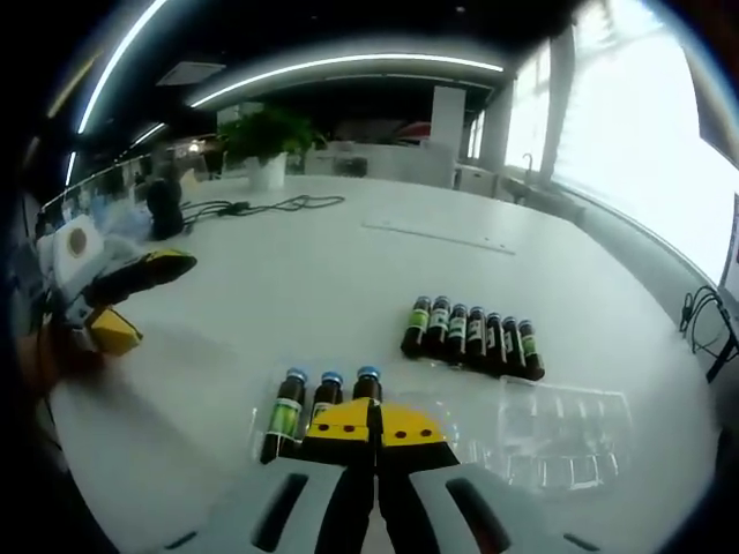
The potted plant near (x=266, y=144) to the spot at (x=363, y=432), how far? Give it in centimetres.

81.1 centimetres

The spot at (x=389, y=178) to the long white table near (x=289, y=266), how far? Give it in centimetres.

102.9 centimetres

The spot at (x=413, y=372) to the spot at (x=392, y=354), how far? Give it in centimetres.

2.4 centimetres

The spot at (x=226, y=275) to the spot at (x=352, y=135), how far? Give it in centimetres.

525.7 centimetres

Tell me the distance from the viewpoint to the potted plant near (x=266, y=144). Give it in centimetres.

61.4 centimetres

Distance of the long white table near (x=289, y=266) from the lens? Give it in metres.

0.308 metres

